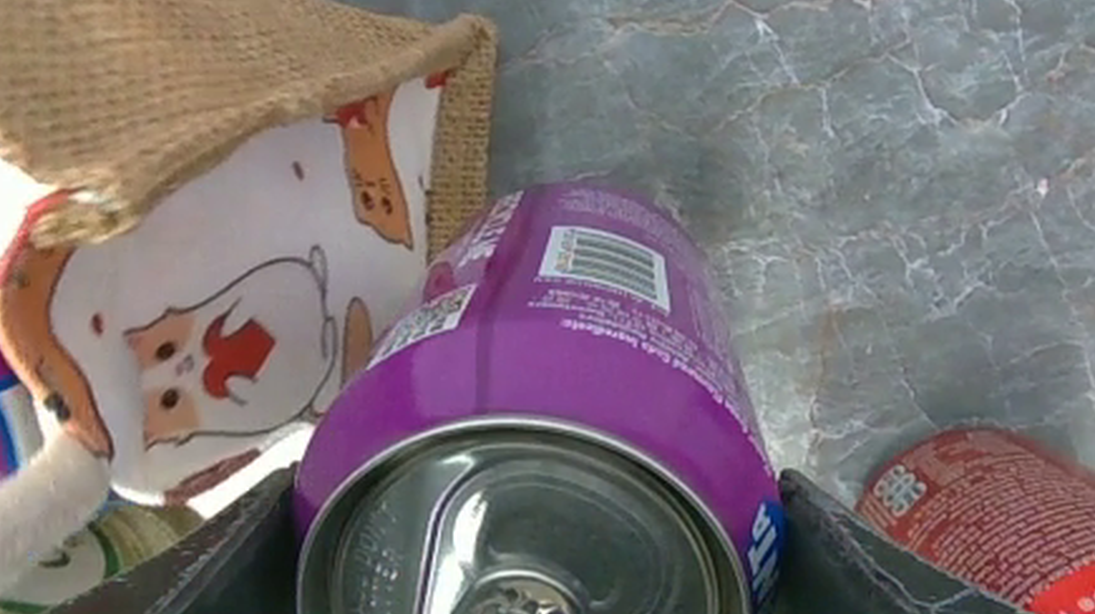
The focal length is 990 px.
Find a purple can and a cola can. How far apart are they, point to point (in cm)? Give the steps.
Purple can: at (537, 504), depth ≈ 11.5 cm
Cola can: at (995, 509), depth ≈ 19.3 cm
Offset in the image plane ≈ 9.0 cm
Depth offset = 19.3 - 11.5 = 7.8 cm
Total distance = √(offset in the image plane² + depth offset²) = √(9.0² + 7.8²) = 11.9 cm
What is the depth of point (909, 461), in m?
0.241
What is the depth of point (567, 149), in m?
0.250
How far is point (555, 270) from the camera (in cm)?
14.4
